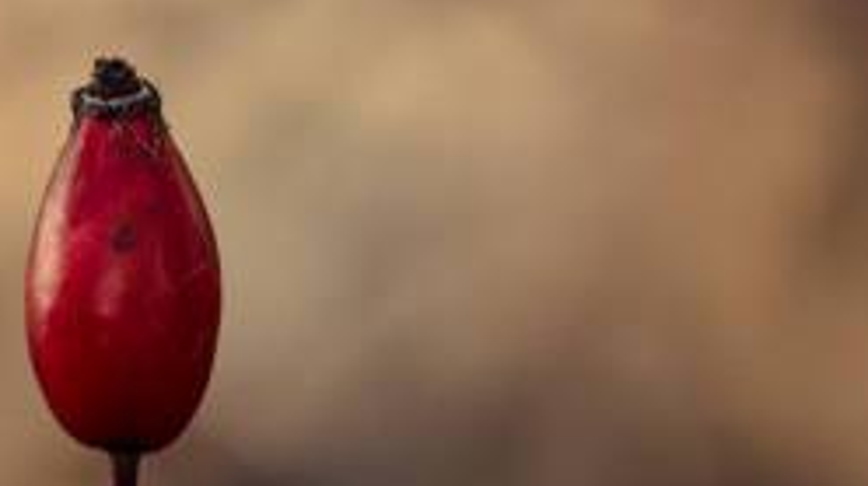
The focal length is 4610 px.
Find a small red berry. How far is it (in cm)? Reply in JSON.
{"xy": [124, 274], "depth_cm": 26.8}
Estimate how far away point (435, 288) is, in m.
0.34
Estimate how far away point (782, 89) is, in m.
0.34
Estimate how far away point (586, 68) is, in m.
0.34
